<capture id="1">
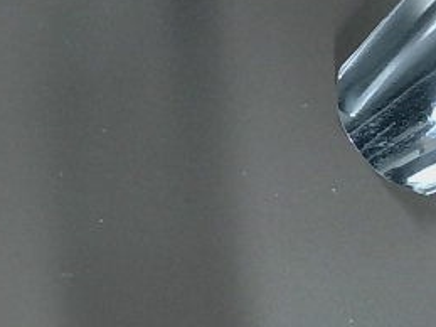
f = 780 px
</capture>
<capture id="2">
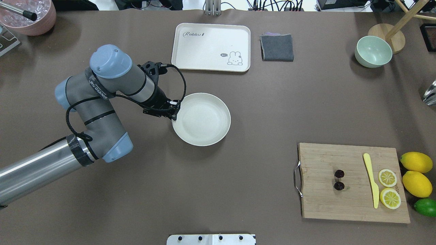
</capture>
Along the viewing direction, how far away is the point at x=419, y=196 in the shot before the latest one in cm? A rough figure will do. roughly 36cm
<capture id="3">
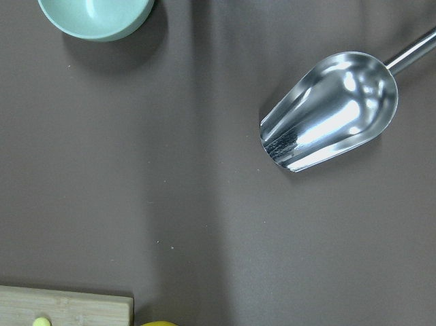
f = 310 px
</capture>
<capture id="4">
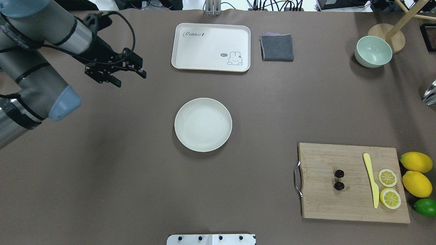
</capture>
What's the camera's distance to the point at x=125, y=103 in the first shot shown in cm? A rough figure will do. roughly 38cm
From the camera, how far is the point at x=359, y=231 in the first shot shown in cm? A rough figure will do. roughly 37cm
